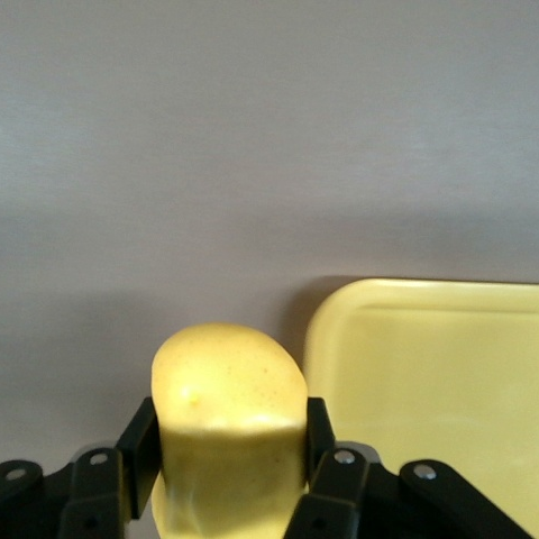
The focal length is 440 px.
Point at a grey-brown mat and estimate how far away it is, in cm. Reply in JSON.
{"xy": [124, 167], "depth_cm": 23.6}
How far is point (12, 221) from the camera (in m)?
0.236
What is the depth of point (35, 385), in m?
0.251
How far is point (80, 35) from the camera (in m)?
0.223
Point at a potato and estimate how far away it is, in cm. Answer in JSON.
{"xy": [229, 420], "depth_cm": 12.9}
